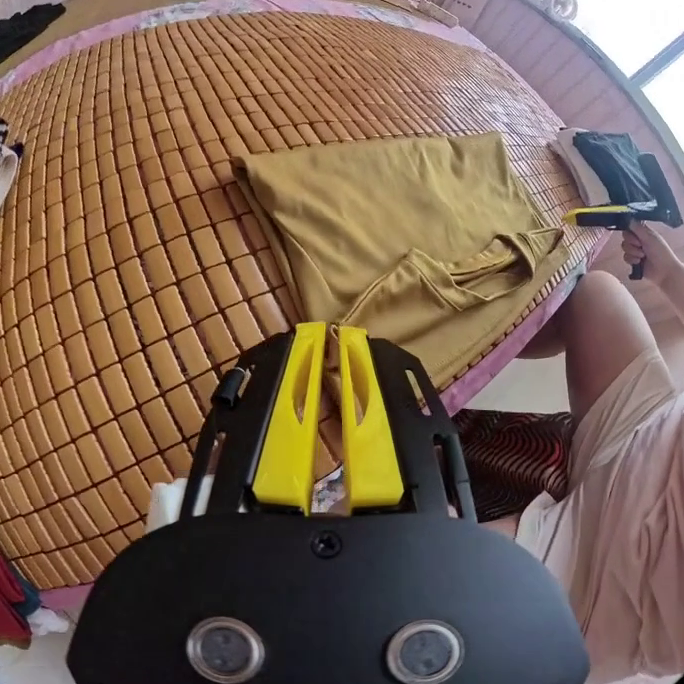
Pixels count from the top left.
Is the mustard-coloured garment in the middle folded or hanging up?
Folded, lying flat
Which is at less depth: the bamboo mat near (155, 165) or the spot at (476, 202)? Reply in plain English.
I'd say the bamboo mat near (155, 165).
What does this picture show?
A black and yellow gripper points at a mustard-coloured garment lying on a brown tiled mat, while a person at the right holds another gripper near a small pile of clothes.
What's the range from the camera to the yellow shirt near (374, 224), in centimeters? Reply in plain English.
The yellow shirt near (374, 224) sits about 28.8 cm away.
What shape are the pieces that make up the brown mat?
They are small rectangles with rounded edges.
